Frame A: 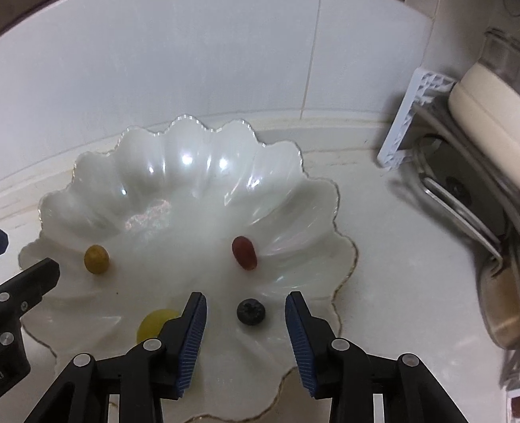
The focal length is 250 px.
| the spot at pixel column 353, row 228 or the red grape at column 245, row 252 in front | the red grape at column 245, row 252 |
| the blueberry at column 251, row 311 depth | 0.183 m |
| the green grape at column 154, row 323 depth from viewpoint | 0.142 m |
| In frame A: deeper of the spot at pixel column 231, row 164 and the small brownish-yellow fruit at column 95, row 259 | the spot at pixel column 231, row 164 |
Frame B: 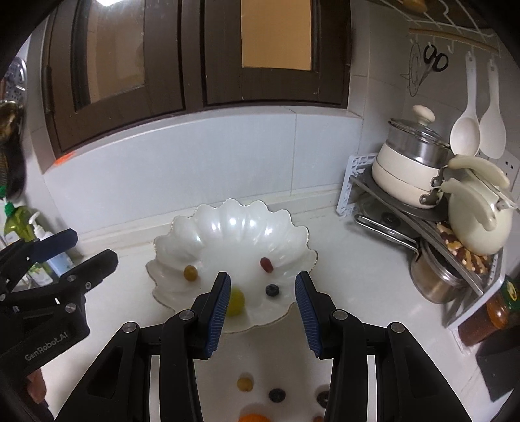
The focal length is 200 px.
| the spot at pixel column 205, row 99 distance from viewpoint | 0.349 m |
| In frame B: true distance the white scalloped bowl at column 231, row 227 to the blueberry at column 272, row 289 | 0.170 m |
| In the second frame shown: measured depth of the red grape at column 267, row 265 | 0.359 m |
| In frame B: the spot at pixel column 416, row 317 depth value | 0.268 m |
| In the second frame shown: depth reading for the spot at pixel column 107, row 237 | 0.379 m |
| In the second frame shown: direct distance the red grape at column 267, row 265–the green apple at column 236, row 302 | 0.101 m |
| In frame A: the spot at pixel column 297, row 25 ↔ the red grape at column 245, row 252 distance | 0.245 m |
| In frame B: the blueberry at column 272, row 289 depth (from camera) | 0.319 m |
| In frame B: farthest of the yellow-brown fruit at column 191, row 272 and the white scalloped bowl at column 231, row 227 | the white scalloped bowl |
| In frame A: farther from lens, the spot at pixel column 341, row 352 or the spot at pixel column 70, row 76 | the spot at pixel column 70, row 76 |
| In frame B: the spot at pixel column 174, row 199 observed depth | 0.402 m |
